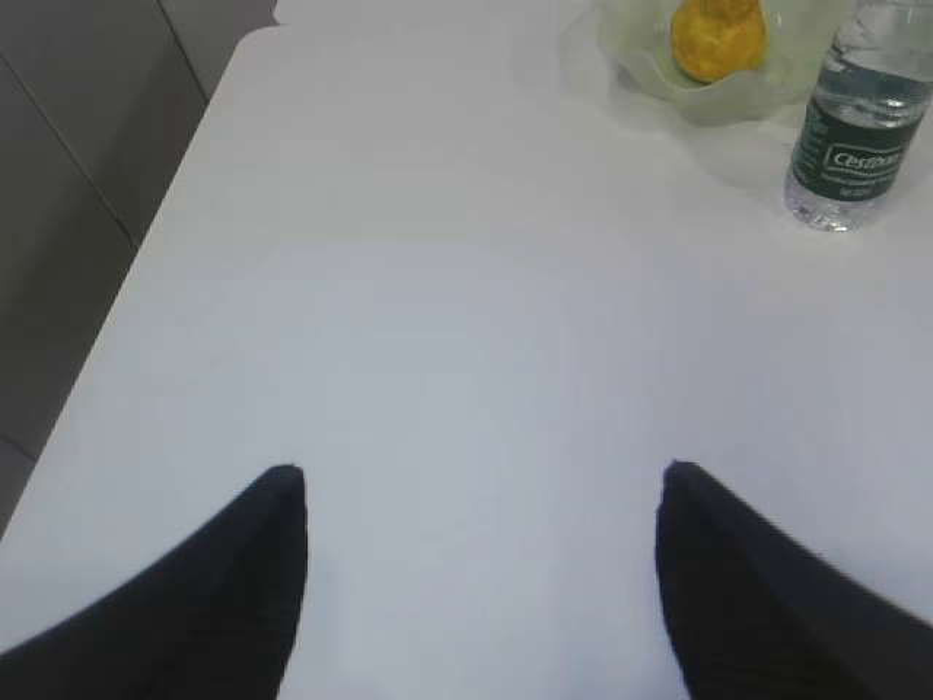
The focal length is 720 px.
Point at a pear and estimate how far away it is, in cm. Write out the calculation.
Pixel: (717, 35)
Endpoints: (671, 41), (767, 41)
Apparent span = 767 − 671 = 96 px
Actual span ≈ 6.8 cm
Distance = focal length × actual span ÷ apparent span = 720 × 6.8 ÷ 96 = 51.0 cm
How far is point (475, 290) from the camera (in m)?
0.46
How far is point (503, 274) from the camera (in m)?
0.46
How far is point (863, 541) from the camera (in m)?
0.34
